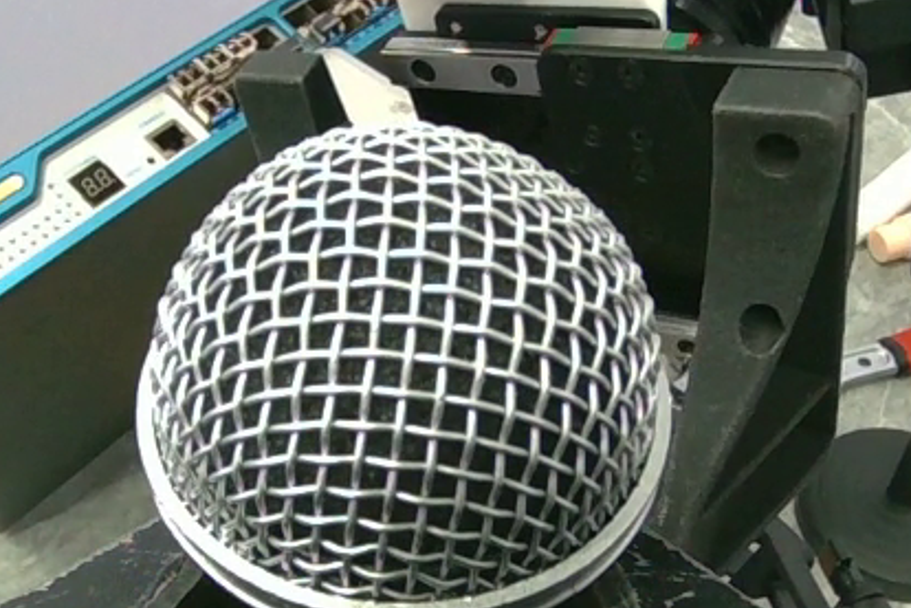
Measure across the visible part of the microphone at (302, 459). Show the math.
True span ≈ 4.7 cm
Edges: (140, 388), (585, 583)
Span in the image = √((585 - 140)² + (583 - 388)²) = 486 px
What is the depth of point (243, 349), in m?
0.085
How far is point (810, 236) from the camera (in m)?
0.161
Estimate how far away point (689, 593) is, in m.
0.089
